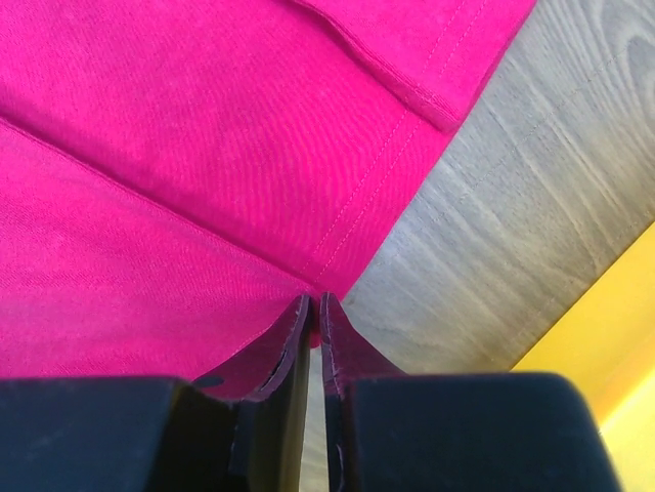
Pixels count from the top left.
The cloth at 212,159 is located 6.6 centimetres from the end effector's fingertips.
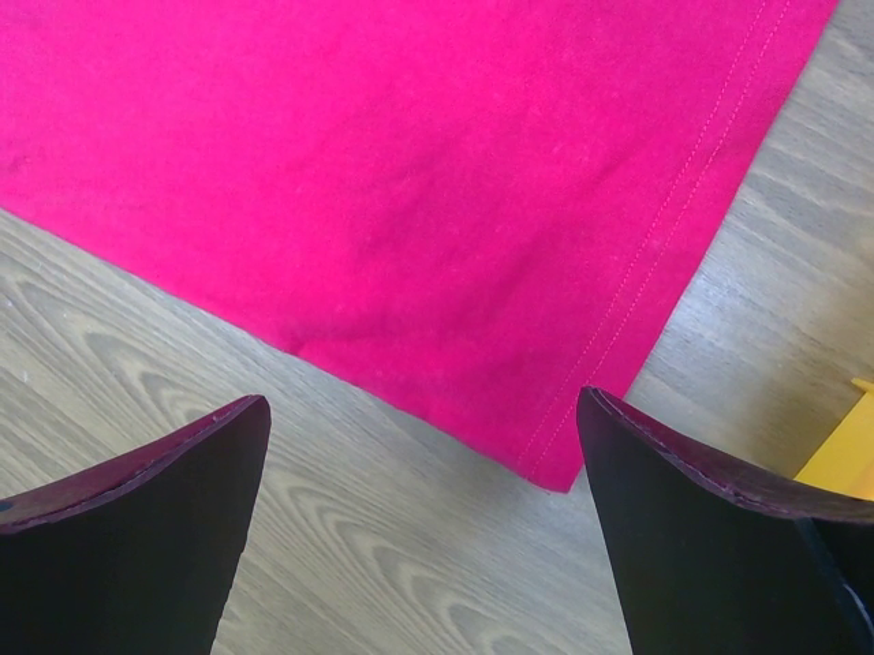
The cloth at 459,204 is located 9.6 centimetres from the end effector's fingertips.
